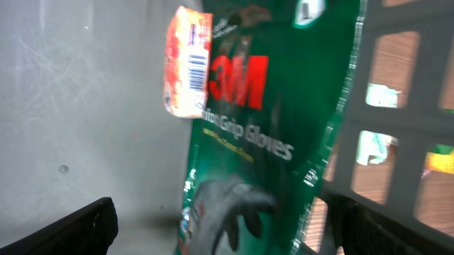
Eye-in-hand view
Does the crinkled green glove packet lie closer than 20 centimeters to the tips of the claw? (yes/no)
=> yes
